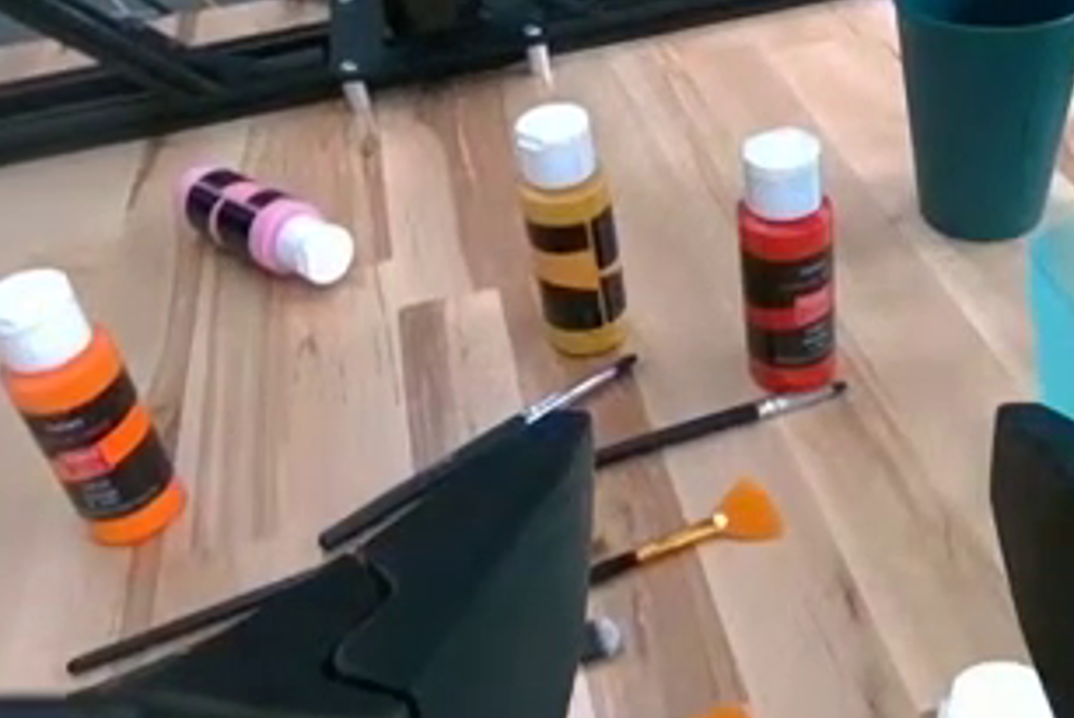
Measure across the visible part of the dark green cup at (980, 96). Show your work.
Physical size ~ 6.3 cm
Edges: (907, 96), (1068, 96)
Size in pixels = 1068 - 907 = 161 px
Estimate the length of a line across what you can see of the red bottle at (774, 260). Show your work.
Physical size ~ 3.0 cm
Edges: (743, 260), (830, 260)
Size in pixels = 830 - 743 = 87 px
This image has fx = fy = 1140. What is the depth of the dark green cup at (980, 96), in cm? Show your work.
Distance = focal length * physical size / size in pixels = 1140 * 6.3 / 161 = 44.6 cm
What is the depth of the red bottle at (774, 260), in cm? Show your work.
Distance = focal length * physical size / size in pixels = 1140 * 3.0 / 87 = 39.3 cm
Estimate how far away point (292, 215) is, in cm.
50.5
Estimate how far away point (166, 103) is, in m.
0.645
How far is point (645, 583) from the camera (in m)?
0.364
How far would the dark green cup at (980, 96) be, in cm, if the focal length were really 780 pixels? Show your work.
Distance = focal length * physical size / size in pixels = 780 * 6.3 / 161 = 30.5 cm
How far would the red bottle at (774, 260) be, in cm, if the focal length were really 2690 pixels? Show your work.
Distance = focal length * physical size / size in pixels = 2690 * 3.0 / 87 = 92.8 cm
